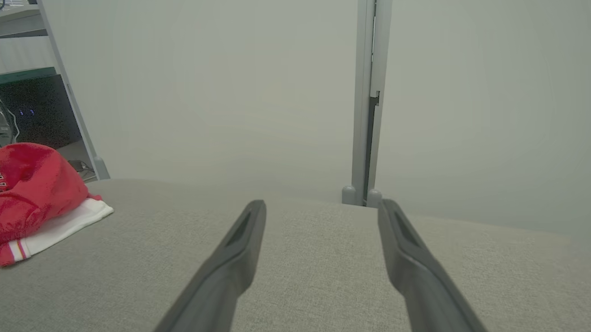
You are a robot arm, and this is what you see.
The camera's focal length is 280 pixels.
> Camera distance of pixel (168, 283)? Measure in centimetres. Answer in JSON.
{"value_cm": 30.9}
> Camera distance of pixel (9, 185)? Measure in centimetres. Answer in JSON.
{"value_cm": 41.6}
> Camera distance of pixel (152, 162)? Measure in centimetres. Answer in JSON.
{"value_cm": 104.0}
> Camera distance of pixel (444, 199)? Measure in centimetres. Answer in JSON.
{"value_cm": 69.7}
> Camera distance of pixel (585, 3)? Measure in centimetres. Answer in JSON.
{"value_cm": 45.6}
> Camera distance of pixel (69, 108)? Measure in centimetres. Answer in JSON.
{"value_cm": 217.8}
